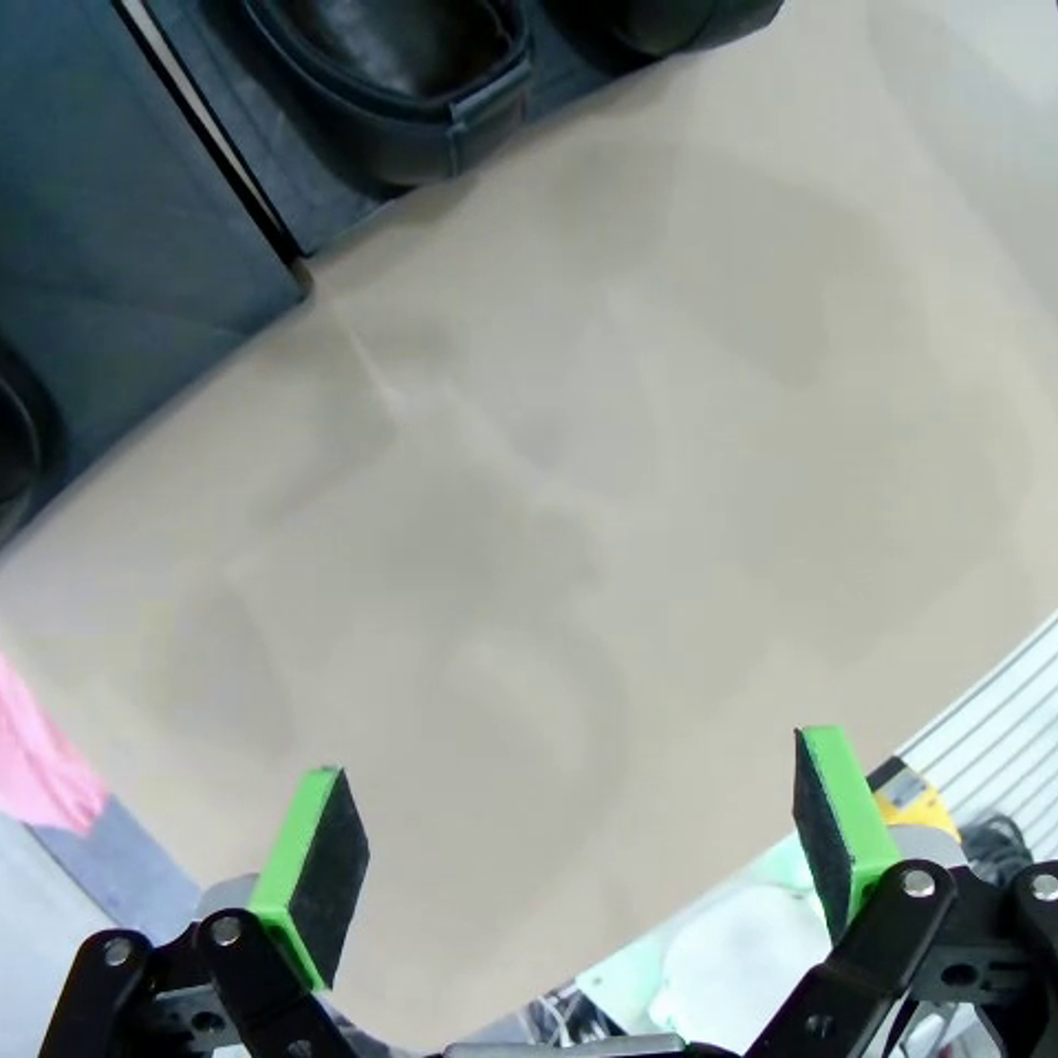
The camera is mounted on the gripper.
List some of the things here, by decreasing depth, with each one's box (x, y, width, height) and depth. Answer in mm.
- black cable: [963, 813, 71, 73], 612 mm
- yellow tool: [868, 756, 93, 84], 550 mm
- black leather shoe: [238, 0, 293, 187], 220 mm

